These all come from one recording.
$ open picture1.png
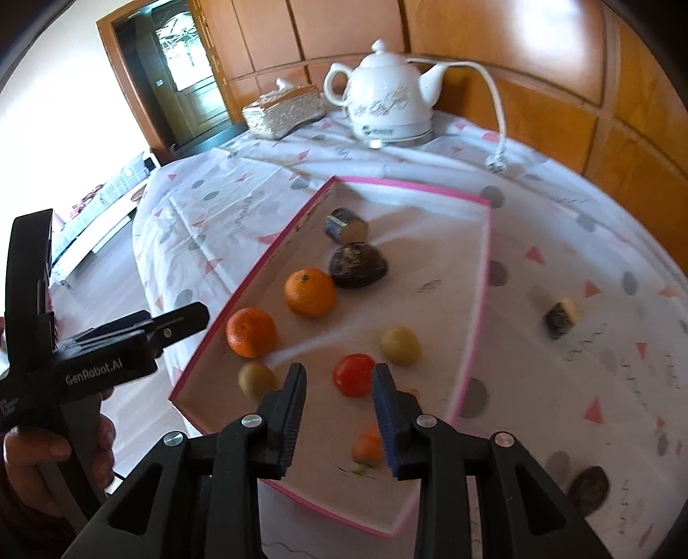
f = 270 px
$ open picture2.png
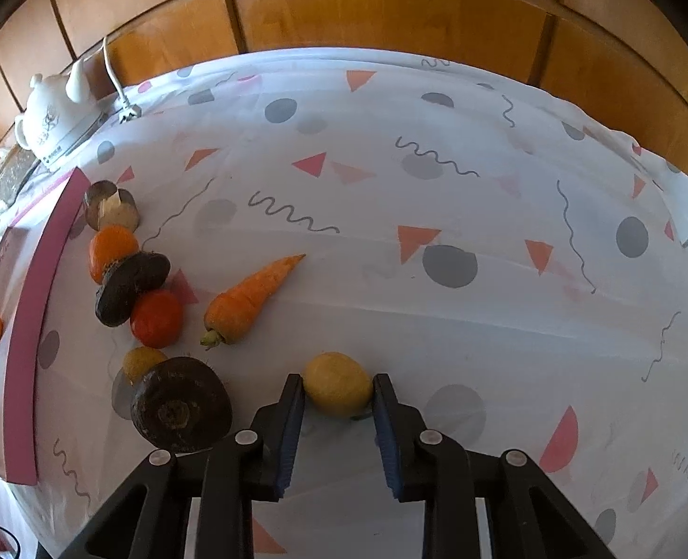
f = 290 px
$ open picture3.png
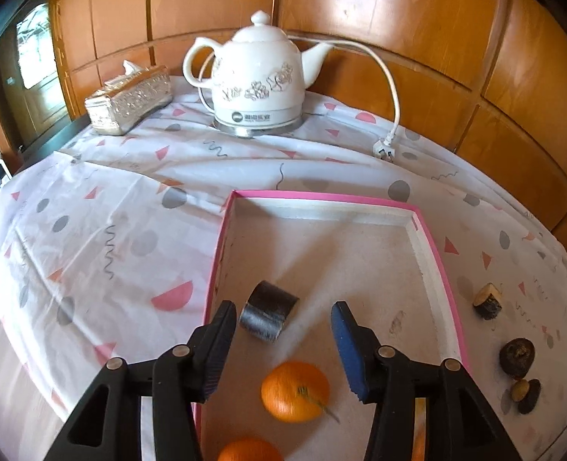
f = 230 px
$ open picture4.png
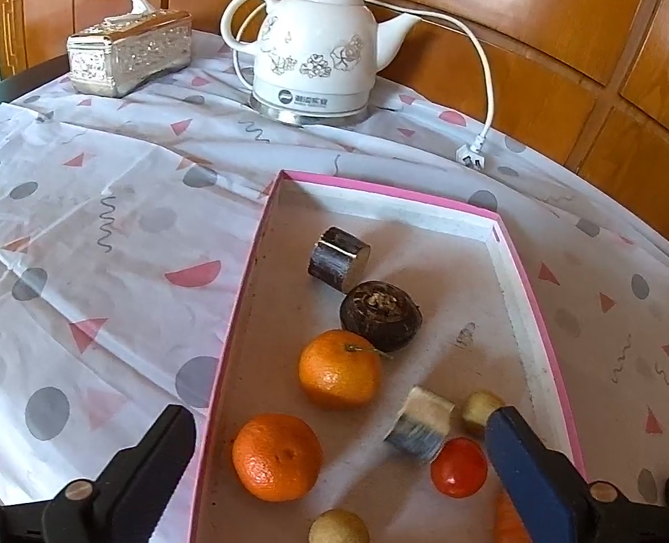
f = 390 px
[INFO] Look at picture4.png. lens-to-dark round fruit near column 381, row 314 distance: 21.9 centimetres
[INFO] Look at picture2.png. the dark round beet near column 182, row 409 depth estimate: 9.4 centimetres
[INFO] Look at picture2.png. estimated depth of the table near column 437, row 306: 14.0 centimetres
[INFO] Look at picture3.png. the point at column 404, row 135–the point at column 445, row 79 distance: 14.6 centimetres
